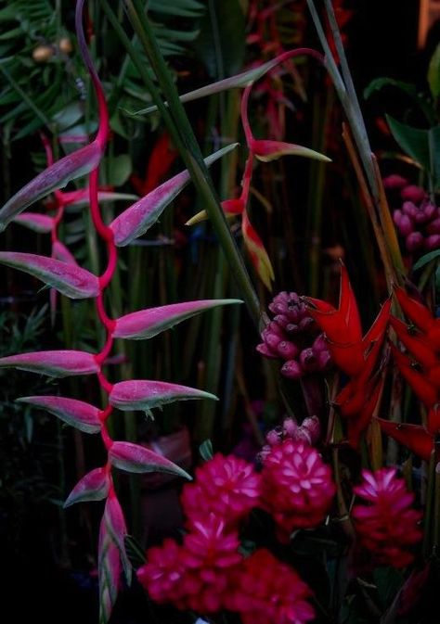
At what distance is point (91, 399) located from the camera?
104cm

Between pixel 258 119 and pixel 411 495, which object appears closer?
pixel 411 495

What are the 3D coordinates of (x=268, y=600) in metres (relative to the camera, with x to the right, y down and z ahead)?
(0.03, 0.16, 0.47)

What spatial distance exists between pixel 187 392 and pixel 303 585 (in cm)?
13

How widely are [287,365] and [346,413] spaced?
5 centimetres

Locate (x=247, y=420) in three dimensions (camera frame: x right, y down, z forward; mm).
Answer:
(40, 158, 1224)

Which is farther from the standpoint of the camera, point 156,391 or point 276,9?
point 276,9

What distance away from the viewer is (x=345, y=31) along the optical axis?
1.21 m

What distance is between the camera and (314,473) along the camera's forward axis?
0.46 meters

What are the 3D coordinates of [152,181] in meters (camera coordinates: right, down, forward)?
(-0.08, -0.16, 1.02)

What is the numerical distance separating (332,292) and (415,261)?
650mm

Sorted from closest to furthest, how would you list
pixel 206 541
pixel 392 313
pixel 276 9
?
1. pixel 206 541
2. pixel 392 313
3. pixel 276 9

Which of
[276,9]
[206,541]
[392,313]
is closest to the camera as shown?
[206,541]

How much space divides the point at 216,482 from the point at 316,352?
0.32 feet

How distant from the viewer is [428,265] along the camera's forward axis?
674 millimetres

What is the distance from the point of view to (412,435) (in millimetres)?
527

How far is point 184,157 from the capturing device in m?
0.49

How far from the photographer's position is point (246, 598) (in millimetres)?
469

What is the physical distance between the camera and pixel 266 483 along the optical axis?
0.48 m

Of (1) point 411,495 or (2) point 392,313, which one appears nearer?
(1) point 411,495

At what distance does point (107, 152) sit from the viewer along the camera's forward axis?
105 centimetres

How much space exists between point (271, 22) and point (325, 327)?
0.77 meters

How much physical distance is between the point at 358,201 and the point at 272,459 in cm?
75
